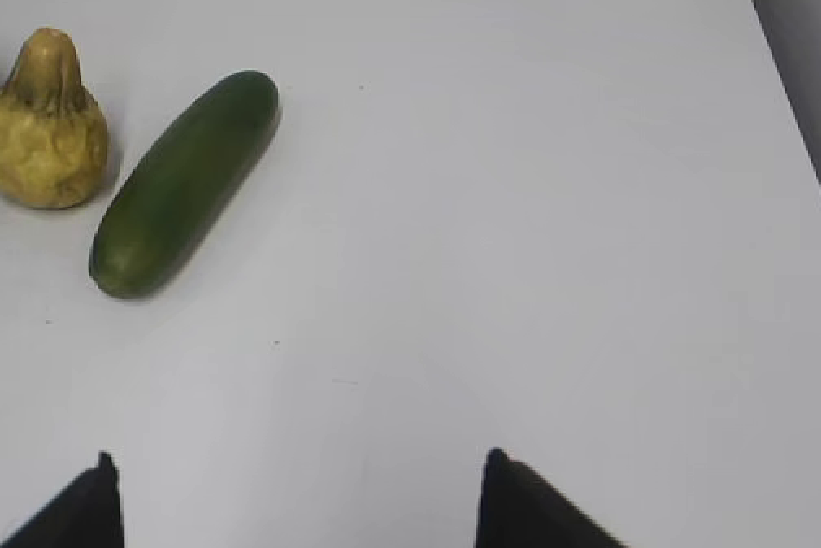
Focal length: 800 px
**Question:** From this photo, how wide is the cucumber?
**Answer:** Roughly 47 millimeters

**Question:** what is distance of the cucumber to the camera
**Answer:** Roughly 410 millimeters

